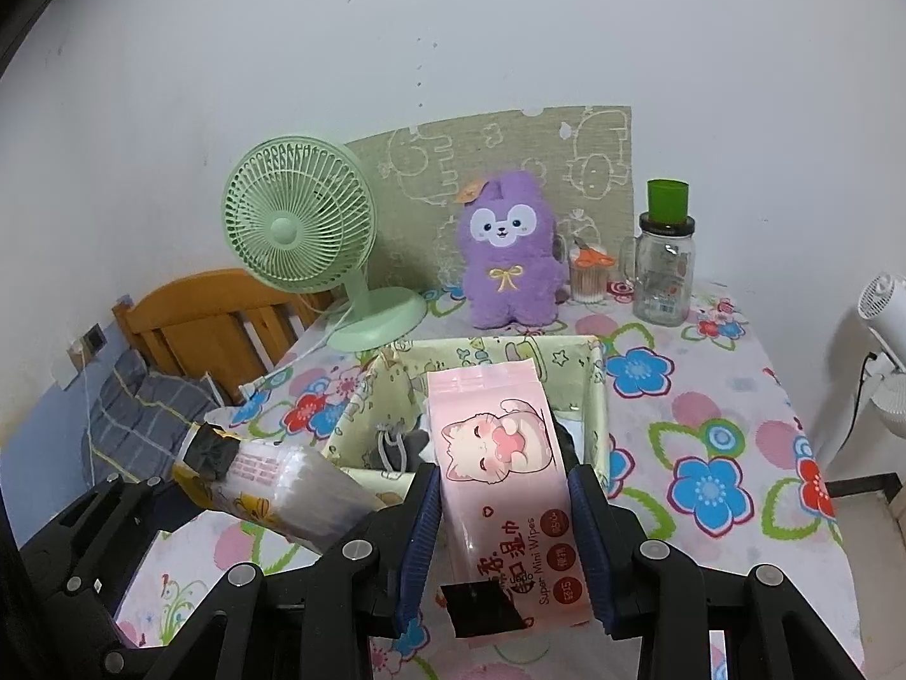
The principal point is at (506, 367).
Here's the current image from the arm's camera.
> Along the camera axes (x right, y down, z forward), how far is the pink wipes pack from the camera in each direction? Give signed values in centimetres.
0.0, 3.7, 11.3
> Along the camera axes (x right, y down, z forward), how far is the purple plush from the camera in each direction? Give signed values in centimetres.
1.1, -12.8, 49.8
